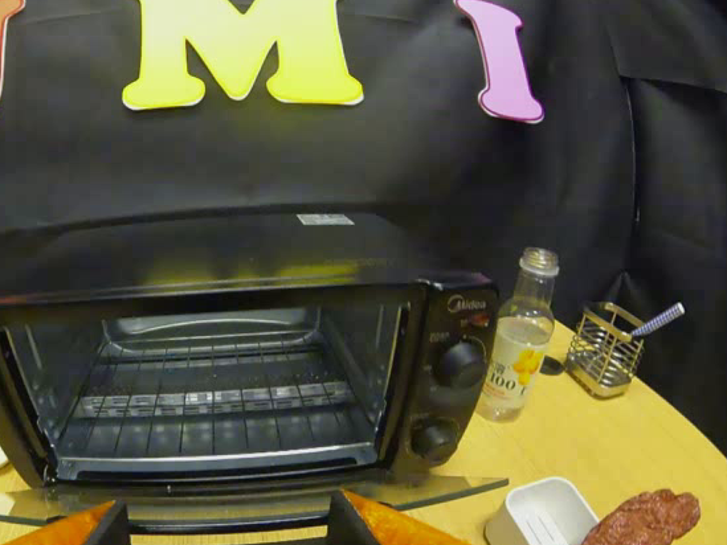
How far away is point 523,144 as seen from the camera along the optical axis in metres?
0.70

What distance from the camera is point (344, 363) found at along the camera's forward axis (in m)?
0.36

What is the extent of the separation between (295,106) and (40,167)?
35.6 centimetres

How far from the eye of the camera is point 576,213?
2.603 feet

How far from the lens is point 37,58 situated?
0.37 m

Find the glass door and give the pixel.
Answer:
(213, 496)

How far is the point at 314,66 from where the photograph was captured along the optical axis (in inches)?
21.26

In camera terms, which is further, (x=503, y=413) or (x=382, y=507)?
(x=503, y=413)

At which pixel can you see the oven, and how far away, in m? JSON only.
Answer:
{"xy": [239, 376], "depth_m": 0.365}

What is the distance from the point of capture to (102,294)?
18.3 centimetres

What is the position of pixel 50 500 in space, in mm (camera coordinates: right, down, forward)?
(-220, 191, 204)

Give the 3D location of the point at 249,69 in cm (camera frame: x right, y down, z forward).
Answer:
(-12.9, -32.1, 50.6)

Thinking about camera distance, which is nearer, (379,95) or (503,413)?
(503,413)

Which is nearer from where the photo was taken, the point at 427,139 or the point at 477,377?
the point at 477,377

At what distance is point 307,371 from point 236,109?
0.39 m

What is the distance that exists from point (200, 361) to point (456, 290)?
27.0cm

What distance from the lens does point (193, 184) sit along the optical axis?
1.686ft

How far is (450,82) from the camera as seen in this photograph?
2.069 ft

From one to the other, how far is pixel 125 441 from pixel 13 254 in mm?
375
